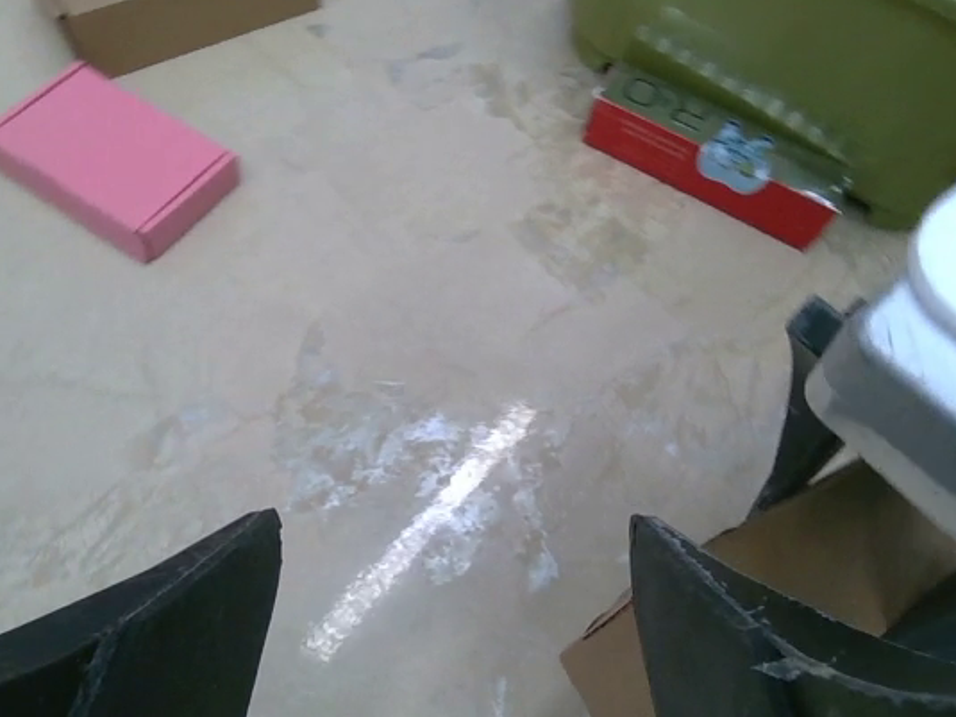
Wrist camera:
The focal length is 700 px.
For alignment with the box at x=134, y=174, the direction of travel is left.
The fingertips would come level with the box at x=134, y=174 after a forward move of 30.9 centimetres.
